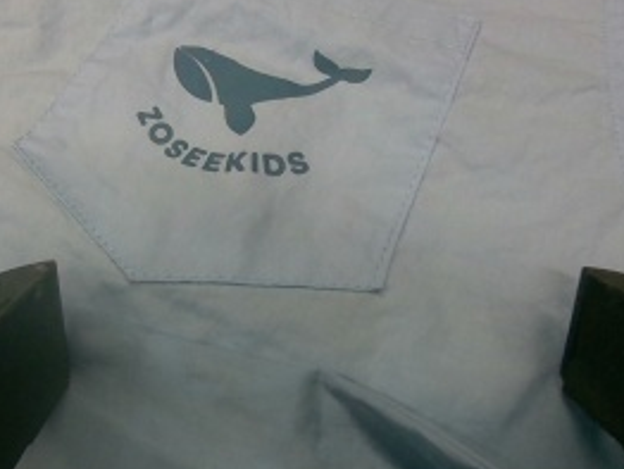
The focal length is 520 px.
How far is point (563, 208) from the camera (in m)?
0.105
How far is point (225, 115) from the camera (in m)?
0.118
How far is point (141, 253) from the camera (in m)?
0.102
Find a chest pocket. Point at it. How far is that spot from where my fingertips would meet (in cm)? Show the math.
Where the fingertips would meet: at (306, 277), depth ≈ 11.2 cm
Chest pocket: at (229, 146), depth ≈ 11.4 cm
Forward = object depth - fingertip depth = 11.4 - 11.2 = 0.2 cm
Right of the fingertips ≈ -1.7 cm
Down from the fingertips ≈ -2.9 cm
Straight-line distance = sqrt(forward^2 + right^2 + down^2) = sqrt(0.2^2 + (-1.7)^2 + (-2.9)^2) = 3.4 cm
